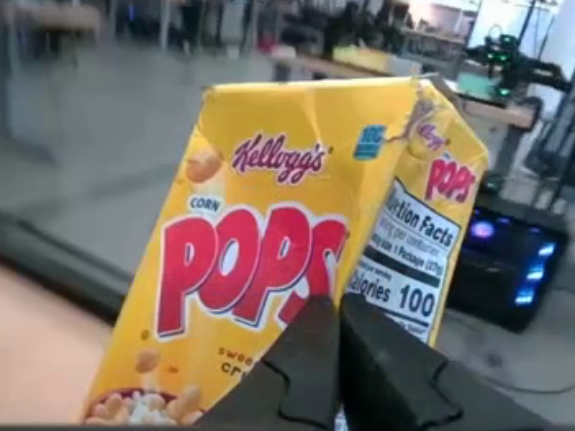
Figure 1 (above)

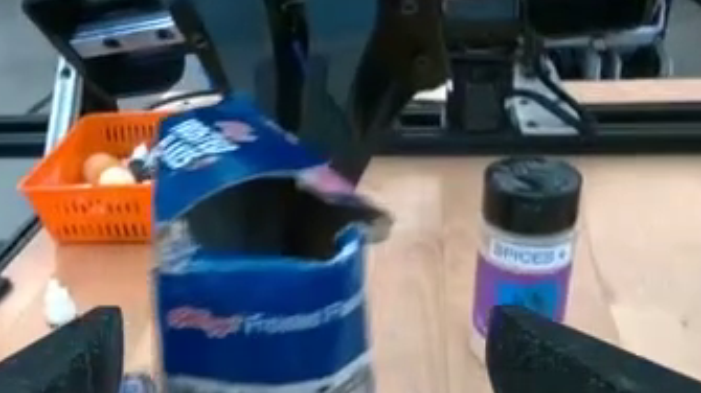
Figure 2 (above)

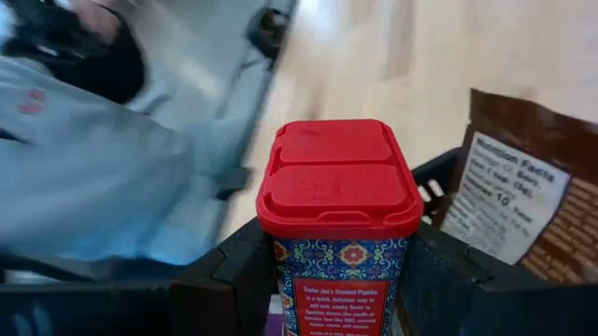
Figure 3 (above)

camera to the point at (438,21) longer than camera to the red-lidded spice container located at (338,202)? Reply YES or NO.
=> YES.
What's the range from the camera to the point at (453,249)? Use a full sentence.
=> Measured from the camera, the point at (453,249) is 0.07 meters away.
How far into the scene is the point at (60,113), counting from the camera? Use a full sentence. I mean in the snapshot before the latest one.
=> The point at (60,113) lies at roughly 0.59 meters from the camera.
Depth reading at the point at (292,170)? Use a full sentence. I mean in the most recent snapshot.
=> The point at (292,170) has a depth from the camera of 0.09 meters.
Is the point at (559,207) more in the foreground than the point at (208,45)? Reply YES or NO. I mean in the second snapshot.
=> NO.
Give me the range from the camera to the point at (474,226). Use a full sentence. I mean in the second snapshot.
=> The point at (474,226) sits 0.52 meters from the camera.
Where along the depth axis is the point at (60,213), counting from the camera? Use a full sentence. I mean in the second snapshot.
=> The z-distance from the camera to the point at (60,213) is 0.49 meters.
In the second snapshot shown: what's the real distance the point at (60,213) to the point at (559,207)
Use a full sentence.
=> From the point at (60,213) to the point at (559,207) it is 0.36 meters.
